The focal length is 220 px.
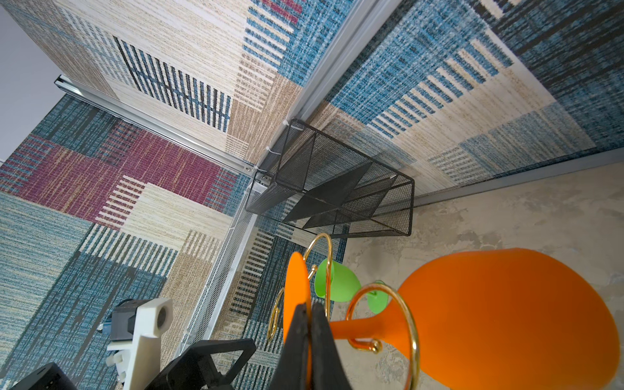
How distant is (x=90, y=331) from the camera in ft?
1.73

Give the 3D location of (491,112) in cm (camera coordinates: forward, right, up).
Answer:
(32.9, 27.4, 11.3)

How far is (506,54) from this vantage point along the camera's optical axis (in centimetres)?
26.1

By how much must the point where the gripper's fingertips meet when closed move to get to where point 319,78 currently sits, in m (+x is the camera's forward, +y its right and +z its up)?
(0.204, 0.016, 0.196)

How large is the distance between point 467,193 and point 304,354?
20.58 inches

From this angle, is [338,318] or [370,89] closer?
[370,89]

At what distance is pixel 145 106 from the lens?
60.1 centimetres

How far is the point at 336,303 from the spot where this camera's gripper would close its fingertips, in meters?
0.69

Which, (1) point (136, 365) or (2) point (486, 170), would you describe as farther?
(2) point (486, 170)

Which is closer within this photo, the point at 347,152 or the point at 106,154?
the point at 347,152

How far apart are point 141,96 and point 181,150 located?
0.18m

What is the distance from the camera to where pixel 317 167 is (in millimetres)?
632

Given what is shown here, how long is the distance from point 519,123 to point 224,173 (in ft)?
2.39

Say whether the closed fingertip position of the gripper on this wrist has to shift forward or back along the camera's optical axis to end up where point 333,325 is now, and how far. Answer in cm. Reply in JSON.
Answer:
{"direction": "forward", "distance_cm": 2.1}

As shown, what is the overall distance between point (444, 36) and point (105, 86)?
760 mm

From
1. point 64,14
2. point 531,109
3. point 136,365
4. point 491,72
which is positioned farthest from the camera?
point 64,14

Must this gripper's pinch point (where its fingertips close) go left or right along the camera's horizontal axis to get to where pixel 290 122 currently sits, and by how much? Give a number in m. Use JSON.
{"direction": "left", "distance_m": 0.031}

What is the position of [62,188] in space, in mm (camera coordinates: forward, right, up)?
(559, -627, 12)

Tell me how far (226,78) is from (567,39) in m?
0.47

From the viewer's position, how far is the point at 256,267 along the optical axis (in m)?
0.72

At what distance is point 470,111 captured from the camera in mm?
339

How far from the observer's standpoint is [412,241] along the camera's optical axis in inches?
21.09

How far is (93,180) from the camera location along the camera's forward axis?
0.59 m

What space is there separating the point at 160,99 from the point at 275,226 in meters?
0.47

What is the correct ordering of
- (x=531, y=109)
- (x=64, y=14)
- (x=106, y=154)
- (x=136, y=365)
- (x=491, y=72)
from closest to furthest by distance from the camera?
(x=136, y=365) < (x=491, y=72) < (x=531, y=109) < (x=64, y=14) < (x=106, y=154)

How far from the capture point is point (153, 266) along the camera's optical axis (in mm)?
606

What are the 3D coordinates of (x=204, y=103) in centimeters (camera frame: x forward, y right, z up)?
(50.3, -23.9, 19.2)
